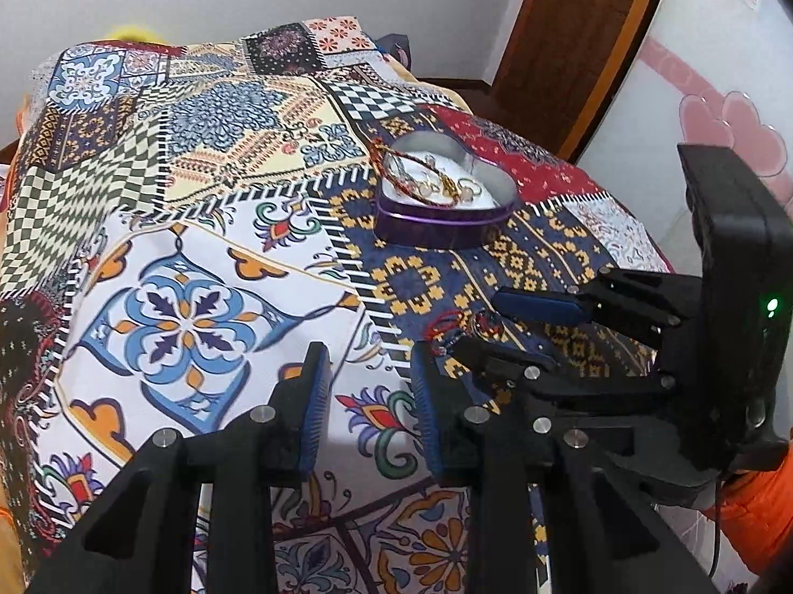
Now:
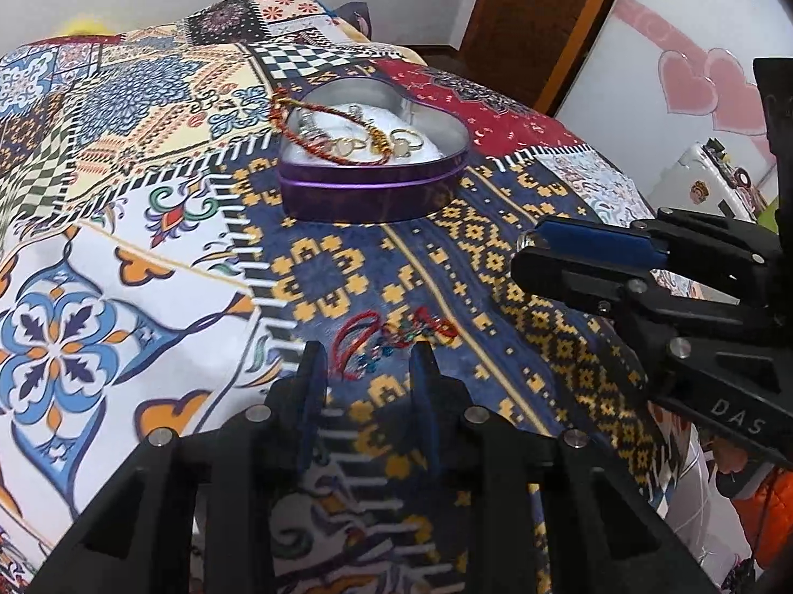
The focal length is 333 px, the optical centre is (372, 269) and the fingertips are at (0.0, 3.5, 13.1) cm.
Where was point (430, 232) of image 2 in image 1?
[485, 259]
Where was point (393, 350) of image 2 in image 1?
[462, 340]
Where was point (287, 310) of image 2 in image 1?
[385, 306]
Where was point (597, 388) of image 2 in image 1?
[603, 379]
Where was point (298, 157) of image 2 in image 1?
[389, 194]
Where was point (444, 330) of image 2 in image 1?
[495, 329]
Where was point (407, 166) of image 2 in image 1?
[471, 209]
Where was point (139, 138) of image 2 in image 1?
[238, 156]
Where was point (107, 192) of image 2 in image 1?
[213, 200]
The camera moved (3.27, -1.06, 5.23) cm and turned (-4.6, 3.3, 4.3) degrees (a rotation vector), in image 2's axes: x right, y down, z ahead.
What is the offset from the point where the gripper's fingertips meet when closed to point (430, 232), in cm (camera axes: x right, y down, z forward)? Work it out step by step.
Same point in image 1: (485, 259)
Lens distortion: too large to triangulate
Estimated depth ≈ 15.9 cm
Right of the camera = (x − centre x) × depth ÷ focal length = (430 − 372) × 15.9 ÷ 333 = 2.8 cm
Down from the camera = (y − centre y) × depth ÷ focal length = (232 − 269) × 15.9 ÷ 333 = -1.8 cm
Offset = (right, down, depth) − fingertips = (2.8, -1.8, 15.9) − (0.0, 3.5, 13.1) = (2.8, -5.3, 2.8) cm
Between the fingers? no
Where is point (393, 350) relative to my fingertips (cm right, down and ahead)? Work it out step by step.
Same point in image 1: (462, 340)
Lens distortion: too large to triangulate
Estimated depth ≈ 12.7 cm
Right of the camera = (x − centre x) × depth ÷ focal length = (393 − 372) × 12.7 ÷ 333 = 0.8 cm
Down from the camera = (y − centre y) × depth ÷ focal length = (350 − 269) × 12.7 ÷ 333 = 3.1 cm
Offset = (right, down, depth) − fingertips = (0.8, 3.1, 12.7) − (0.0, 3.5, 13.1) = (0.8, -0.4, -0.4) cm
Between the fingers? yes
